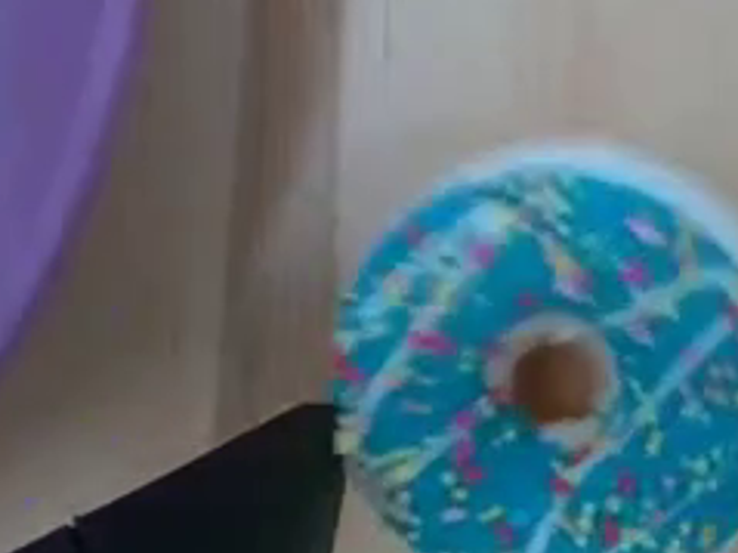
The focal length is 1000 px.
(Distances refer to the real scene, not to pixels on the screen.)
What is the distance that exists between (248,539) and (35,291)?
0.03 m

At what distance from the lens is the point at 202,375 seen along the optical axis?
12.0 cm

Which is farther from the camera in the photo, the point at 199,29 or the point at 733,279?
the point at 199,29

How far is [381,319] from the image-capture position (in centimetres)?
9.9

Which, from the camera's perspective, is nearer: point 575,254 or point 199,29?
point 575,254

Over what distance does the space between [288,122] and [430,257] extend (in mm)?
27

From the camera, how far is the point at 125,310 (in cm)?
12.1

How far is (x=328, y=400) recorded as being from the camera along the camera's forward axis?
11.7 centimetres

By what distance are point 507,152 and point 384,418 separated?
0.106 ft

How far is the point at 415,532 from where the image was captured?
0.10m

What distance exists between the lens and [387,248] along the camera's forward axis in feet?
0.33

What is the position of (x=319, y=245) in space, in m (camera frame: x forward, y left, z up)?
(0.115, 0.005, 0.003)

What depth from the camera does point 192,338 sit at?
120 millimetres

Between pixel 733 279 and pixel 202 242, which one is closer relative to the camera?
pixel 733 279

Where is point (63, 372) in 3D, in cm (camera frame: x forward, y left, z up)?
(12.3, 3.4, -1.1)

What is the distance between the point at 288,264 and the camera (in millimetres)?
116

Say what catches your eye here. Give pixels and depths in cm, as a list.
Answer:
- small blue-iced donut [557, 375]: 10.0 cm

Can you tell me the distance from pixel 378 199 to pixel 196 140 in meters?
0.02
